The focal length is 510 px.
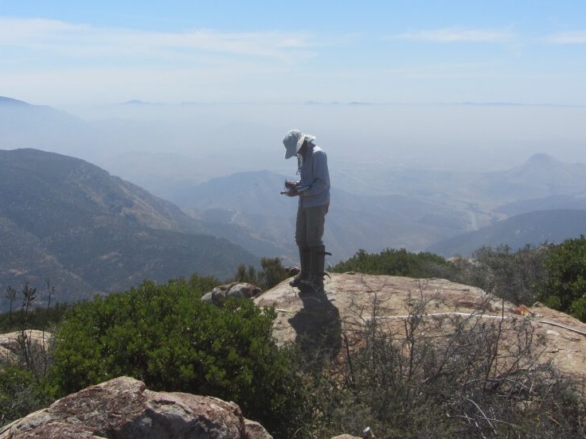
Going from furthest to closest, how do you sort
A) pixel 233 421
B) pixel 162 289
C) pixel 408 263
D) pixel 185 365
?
pixel 408 263
pixel 162 289
pixel 185 365
pixel 233 421

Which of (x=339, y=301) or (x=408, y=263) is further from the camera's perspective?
(x=408, y=263)

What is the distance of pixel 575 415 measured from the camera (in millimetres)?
3998

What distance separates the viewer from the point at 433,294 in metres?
7.40

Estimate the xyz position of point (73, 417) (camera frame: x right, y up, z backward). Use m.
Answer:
(-1.23, -1.11, -2.88)

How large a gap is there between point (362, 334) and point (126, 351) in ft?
7.23

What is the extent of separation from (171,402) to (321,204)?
14.1 ft

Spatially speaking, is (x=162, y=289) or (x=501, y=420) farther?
(x=162, y=289)

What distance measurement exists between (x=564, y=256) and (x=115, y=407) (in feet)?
27.7

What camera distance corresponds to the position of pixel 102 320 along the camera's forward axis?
4552 millimetres

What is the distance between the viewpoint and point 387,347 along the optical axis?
4.57 m

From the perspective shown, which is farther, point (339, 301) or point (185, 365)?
point (339, 301)

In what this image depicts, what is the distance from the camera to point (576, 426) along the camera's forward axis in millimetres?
3951

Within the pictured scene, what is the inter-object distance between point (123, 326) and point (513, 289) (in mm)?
6812

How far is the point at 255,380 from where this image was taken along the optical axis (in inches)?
164

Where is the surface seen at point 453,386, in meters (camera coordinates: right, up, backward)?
(1.29, -1.35, -4.11)

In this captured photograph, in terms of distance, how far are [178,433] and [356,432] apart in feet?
4.41

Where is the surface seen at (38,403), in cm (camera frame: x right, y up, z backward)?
(-203, -147, -410)

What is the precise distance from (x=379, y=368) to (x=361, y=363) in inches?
10.6

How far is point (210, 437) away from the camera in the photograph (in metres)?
3.02

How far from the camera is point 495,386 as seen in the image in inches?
172

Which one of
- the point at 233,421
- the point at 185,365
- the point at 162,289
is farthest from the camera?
the point at 162,289

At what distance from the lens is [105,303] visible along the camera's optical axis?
4.66 m
